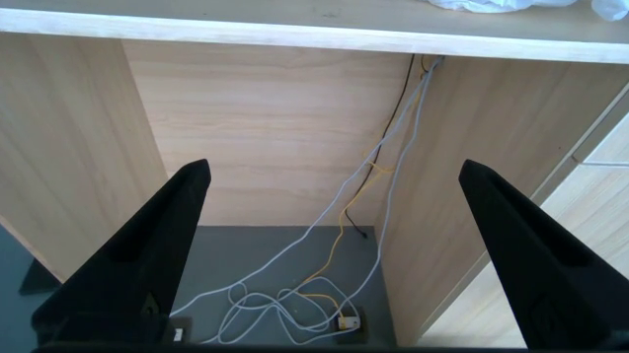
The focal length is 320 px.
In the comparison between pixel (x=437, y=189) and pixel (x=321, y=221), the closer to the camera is pixel (x=437, y=189).
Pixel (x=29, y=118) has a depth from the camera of 50.7 centimeters.
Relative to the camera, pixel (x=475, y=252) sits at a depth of 62.3 centimeters.
